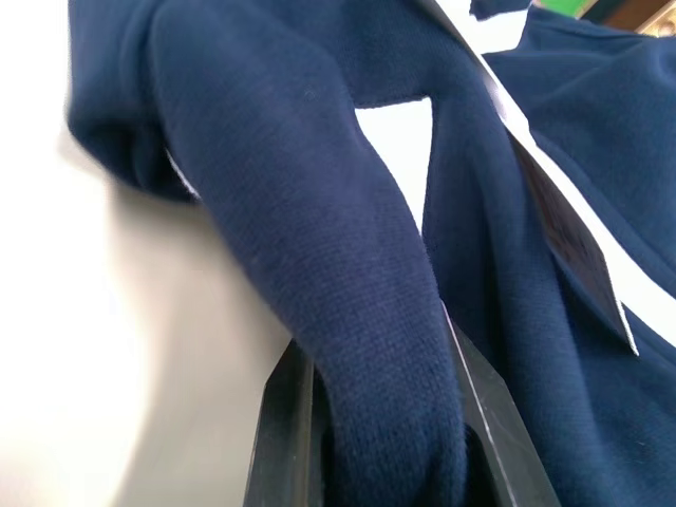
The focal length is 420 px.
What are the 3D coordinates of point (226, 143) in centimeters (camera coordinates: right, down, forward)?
(-1.7, -1.8, 6.7)

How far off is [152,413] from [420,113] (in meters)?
0.10

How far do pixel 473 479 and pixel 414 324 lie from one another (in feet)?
0.07

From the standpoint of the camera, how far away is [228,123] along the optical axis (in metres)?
0.07

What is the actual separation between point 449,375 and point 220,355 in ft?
0.19

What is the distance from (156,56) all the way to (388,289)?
0.188 ft

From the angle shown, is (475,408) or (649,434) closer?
(475,408)

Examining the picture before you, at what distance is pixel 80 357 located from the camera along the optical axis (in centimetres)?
8.9

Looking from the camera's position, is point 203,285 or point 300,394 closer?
point 300,394

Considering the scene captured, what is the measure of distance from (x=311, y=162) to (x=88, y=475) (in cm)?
7.4

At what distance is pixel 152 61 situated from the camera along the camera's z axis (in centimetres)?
7.4

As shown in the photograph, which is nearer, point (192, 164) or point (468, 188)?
point (192, 164)

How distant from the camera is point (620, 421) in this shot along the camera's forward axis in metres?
0.10

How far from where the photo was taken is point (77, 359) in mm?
88

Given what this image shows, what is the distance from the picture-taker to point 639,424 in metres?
0.10

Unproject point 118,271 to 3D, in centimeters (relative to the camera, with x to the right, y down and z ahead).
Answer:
(-5.1, 0.4, 9.9)

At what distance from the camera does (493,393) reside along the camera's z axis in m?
0.07

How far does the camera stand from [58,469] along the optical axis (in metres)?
0.08

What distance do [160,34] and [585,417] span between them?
0.369 feet

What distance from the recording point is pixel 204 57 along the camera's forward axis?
7.1cm

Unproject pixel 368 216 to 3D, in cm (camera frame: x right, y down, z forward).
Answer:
(0.6, -0.6, 6.5)
